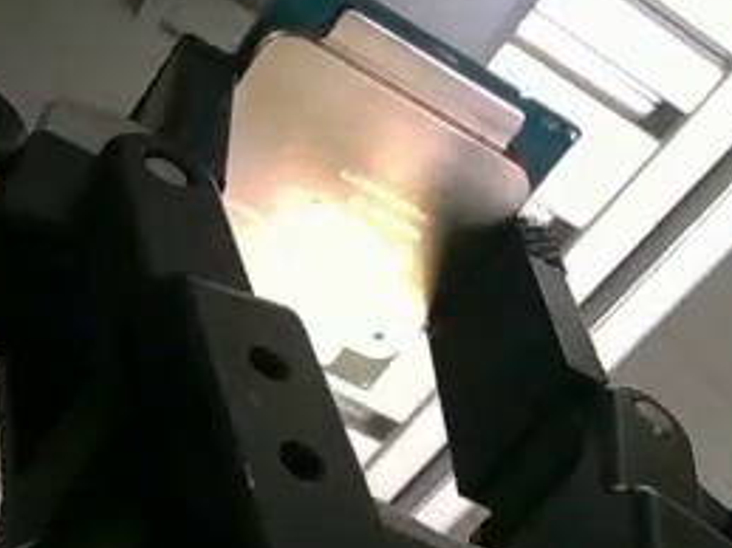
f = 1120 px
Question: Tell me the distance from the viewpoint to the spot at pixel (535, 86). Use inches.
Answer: Maybe 10.6 in.

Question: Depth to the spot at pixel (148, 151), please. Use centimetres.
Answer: Close to 11.0 cm.

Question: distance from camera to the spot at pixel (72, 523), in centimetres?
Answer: Approximately 7.9 cm.

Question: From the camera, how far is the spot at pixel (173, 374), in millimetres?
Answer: Depth: 83 mm.

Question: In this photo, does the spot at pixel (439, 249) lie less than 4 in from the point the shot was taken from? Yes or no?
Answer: No.

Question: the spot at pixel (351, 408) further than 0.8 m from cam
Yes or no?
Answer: No.

